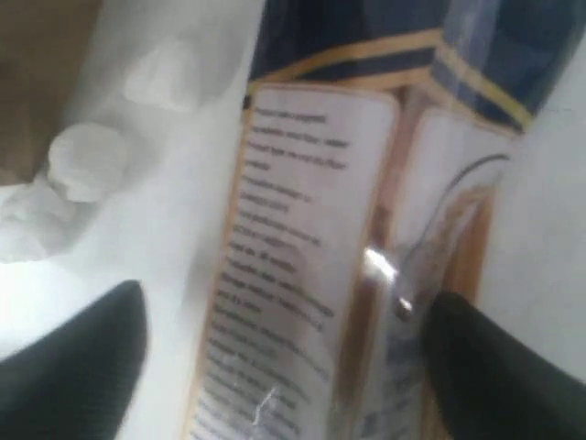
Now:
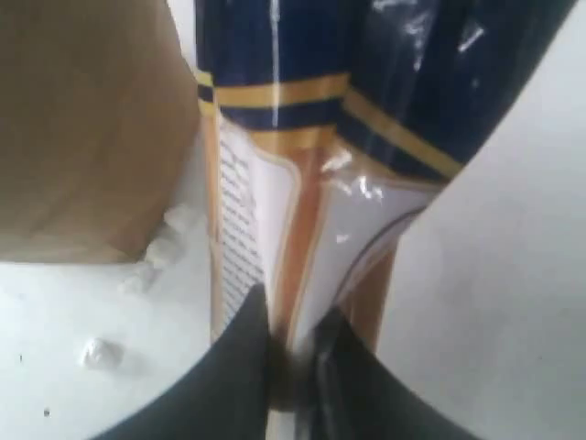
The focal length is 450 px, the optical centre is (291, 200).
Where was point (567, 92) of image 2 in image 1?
out of view
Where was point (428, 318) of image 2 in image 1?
out of view
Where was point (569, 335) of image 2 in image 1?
out of view
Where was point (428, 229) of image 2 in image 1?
out of view
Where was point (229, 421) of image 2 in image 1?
on the gripper
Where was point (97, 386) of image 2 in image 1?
out of view
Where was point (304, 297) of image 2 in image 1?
moved
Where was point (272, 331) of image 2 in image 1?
moved
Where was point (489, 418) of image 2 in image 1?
out of view
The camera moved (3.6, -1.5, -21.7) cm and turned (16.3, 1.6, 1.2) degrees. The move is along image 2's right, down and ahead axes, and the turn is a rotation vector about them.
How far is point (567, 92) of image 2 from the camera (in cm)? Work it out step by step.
In image 1: out of view, so can't triangulate
Depth ≈ 38.5 cm
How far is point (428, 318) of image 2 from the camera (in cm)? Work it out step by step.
In image 1: out of view, so can't triangulate
Depth ≈ 35.2 cm
